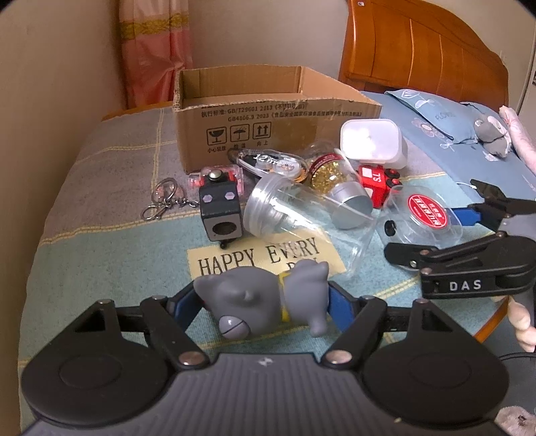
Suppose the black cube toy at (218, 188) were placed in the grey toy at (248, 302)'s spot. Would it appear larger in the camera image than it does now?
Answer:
Yes.
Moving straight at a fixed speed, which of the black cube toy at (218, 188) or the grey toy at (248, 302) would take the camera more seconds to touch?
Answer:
The black cube toy.
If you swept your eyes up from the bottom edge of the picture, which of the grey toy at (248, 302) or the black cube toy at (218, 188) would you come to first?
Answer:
The grey toy.
